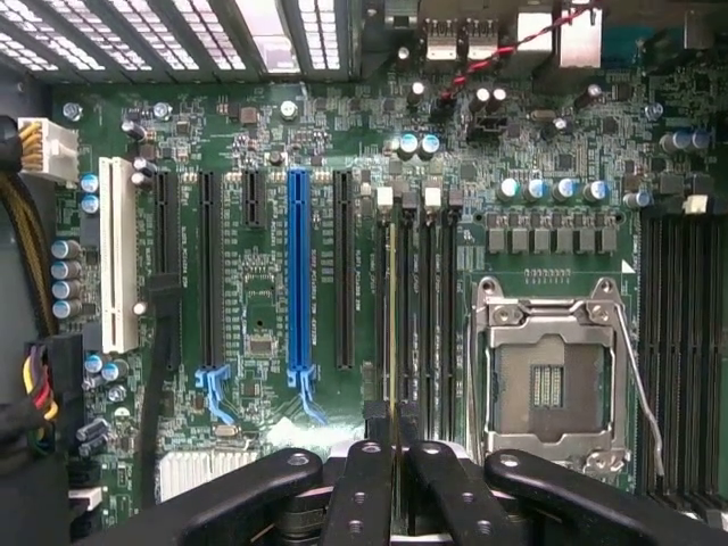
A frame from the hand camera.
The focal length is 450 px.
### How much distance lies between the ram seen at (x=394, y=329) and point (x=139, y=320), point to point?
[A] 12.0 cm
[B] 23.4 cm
A

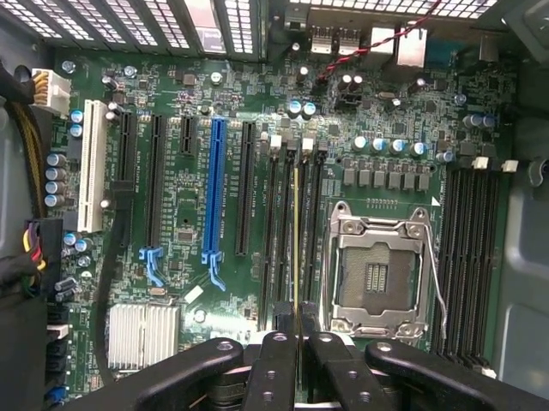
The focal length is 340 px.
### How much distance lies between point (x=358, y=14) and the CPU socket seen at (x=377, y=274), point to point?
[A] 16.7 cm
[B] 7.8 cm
A

